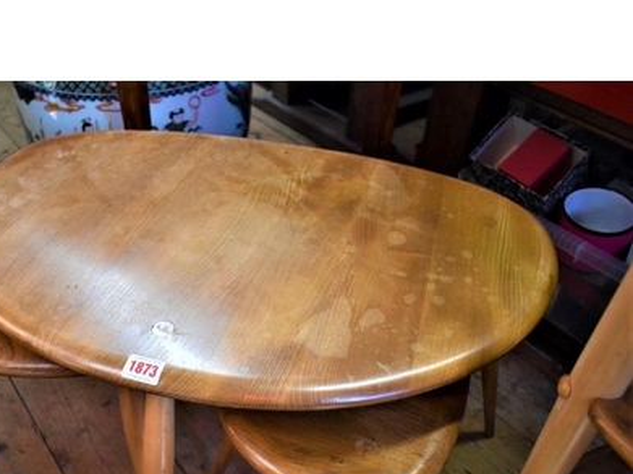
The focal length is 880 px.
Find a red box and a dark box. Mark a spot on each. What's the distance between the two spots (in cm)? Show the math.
Red box: at (538, 162), depth ≈ 129.1 cm
Dark box: at (507, 148), depth ≈ 133.6 cm
Difference across the image ≈ 4.4 cm
Depth difference = 133.6 − 129.1 = 4.5 cm
Straight-line distance = √(difference across the image² + depth difference²) = √(4.4² + 4.5²) = 6.3 cm
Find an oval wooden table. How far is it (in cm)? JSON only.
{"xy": [245, 279], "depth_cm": 89.6}
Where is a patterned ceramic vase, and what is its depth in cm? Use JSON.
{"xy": [107, 115], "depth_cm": 152.7}
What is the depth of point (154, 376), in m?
0.821
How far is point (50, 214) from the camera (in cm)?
97.1
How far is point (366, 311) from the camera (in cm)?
86.6
